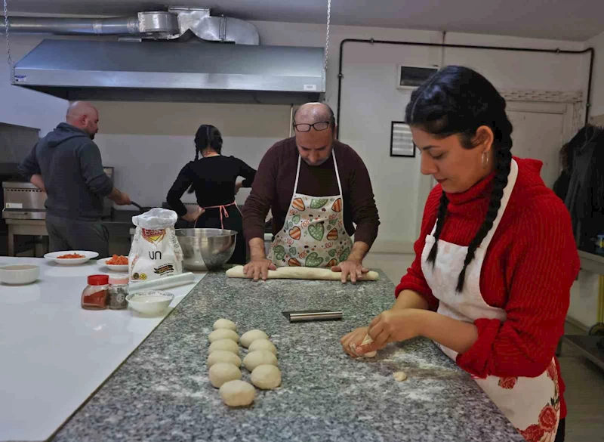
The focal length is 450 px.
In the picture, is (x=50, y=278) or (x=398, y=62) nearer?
(x=50, y=278)

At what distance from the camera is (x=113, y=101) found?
361cm

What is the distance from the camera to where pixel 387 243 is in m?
3.82

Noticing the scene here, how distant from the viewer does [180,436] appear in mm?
621

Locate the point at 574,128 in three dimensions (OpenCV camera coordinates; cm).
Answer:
(234, -80, 383)

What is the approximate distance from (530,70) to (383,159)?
1448 mm

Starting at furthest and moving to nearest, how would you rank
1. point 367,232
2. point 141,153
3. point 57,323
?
1. point 141,153
2. point 367,232
3. point 57,323

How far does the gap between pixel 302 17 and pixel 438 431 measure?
3397 millimetres

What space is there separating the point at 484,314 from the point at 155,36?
3140 millimetres

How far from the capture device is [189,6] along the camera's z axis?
10.7 feet

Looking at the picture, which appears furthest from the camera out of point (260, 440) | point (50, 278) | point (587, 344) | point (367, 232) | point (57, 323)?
point (587, 344)

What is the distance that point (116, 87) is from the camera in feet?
9.71

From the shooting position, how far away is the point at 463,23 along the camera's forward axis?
348 cm

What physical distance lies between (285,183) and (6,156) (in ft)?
8.99

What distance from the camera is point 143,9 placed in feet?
10.8

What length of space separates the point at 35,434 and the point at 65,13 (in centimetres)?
374

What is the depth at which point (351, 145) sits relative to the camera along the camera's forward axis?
3.74m

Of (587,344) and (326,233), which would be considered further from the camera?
(587,344)

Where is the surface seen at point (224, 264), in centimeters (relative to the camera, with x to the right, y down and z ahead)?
(-29, 16, 169)

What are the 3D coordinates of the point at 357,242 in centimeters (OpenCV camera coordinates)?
(22, 9, 176)

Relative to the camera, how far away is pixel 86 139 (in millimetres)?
2539

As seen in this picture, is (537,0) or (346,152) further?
(537,0)

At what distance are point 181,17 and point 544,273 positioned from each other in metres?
3.19
